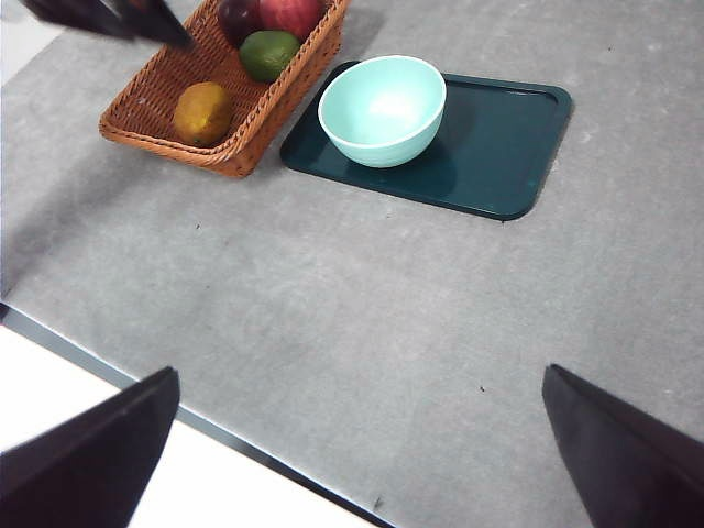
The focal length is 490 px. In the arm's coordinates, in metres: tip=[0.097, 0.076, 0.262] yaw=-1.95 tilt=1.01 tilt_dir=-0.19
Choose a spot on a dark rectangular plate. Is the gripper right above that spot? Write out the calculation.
Dark rectangular plate: at (485, 164)
Where the gripper would land: (464, 523)
Gap right in the picture ≈ 0.052 m
Gap up in the picture ≈ 0.295 m
Picture right, in the arm's axes = (cos(yaw), sin(yaw)) = (cos(-1.95), sin(-1.95)) = (-0.370, -0.929)
Picture up, in the arm's axes = (-sin(yaw), cos(yaw)) = (0.929, -0.370)
Move = gap right × picture right + gap up × picture up = 0.052 × (-0.370, -0.929) + 0.295 × (0.929, -0.370) = (0.255, -0.157) m
Target = tip + move = (0.097, 0.076) + (0.255, -0.157) = (0.352, -0.081) m
Length of the move = √(0.255² + (-0.157)²) = 0.299 m
Lined up (within 0.02 m)? 0.299 ≥ 0.02, so no
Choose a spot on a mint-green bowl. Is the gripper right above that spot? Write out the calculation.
Mint-green bowl: at (380, 112)
Where the gripper would land: (464, 523)
Gap right in the picture ≈ -0.043 m
Gap up in the picture ≈ 0.377 m
Picture right, in the arm's axes = (cos(yaw), sin(yaw)) = (cos(-1.95), sin(-1.95)) = (-0.370, -0.929)
Picture up, in the arm's axes = (-sin(yaw), cos(yaw)) = (0.929, -0.370)
Move = gap right × picture right + gap up × picture up = -0.043 × (-0.370, -0.929) + 0.377 × (0.929, -0.370) = (0.366, -0.100) m
Target = tip + move = (0.097, 0.076) + (0.366, -0.100) = (0.463, -0.024) m
Length of the move = √(0.366² + (-0.100)²) = 0.379 m
Lined up (within 0.02 m)? 0.379 ≥ 0.02, so no
